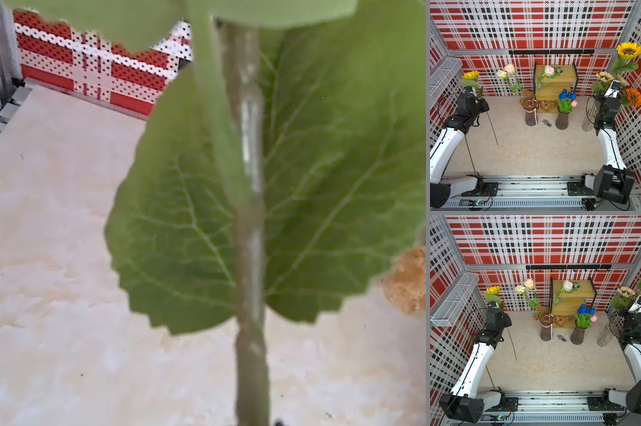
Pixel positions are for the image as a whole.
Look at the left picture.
Given the surface at 49,136 and the surface at 126,390, return the one farther from the camera. -> The surface at 49,136 lies farther out.
Work out how far the surface at 76,327 is from the camera's viewpoint. -> 0.441 m.
Looking at this photo, what's the depth of the surface at 64,273? -> 0.465 m.
Where along the depth axis is the surface at 166,323, counting from the camera? -> 0.093 m.
